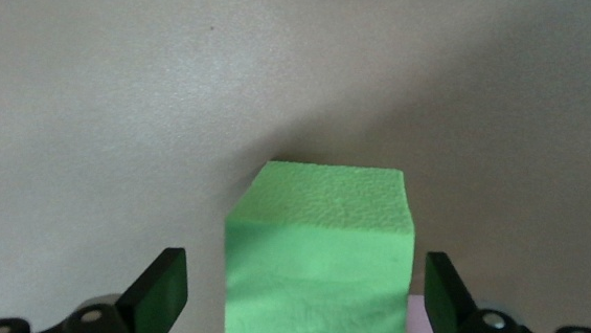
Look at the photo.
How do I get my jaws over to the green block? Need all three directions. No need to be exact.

Right by 1 cm / up by 3 cm / back by 4 cm

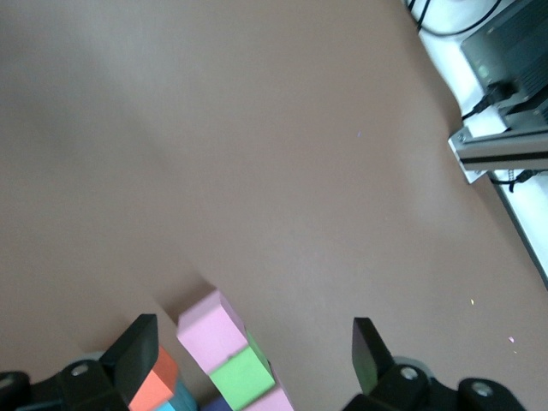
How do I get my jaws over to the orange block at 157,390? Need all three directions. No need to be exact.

Left by 13 cm / down by 16 cm / forward by 20 cm

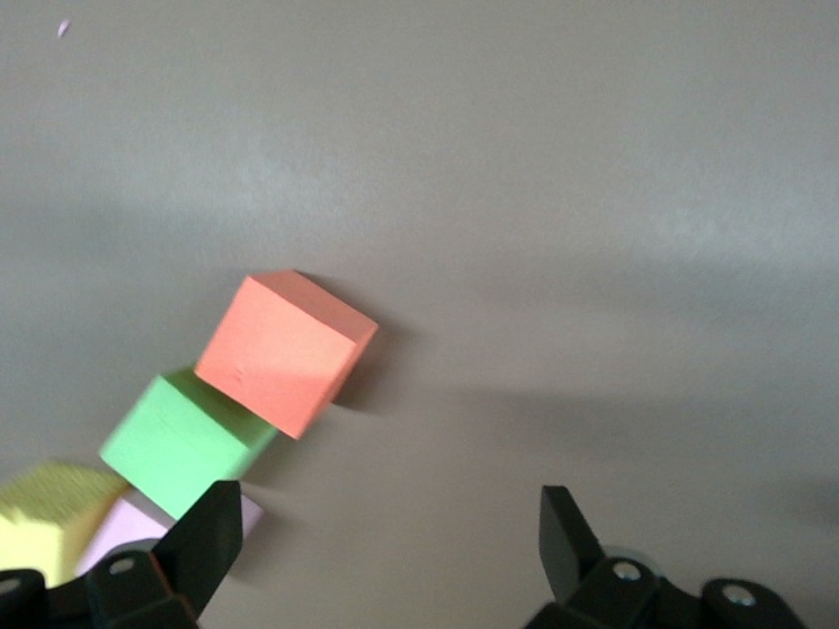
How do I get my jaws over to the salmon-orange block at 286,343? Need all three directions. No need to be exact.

Left by 6 cm / up by 4 cm / forward by 9 cm

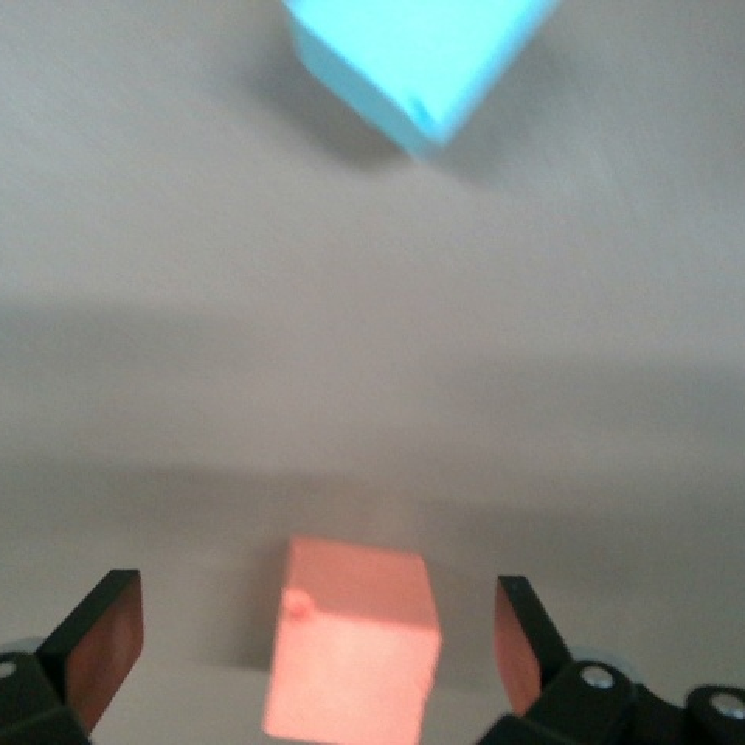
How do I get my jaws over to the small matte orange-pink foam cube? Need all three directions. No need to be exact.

Right by 1 cm / down by 4 cm / forward by 5 cm

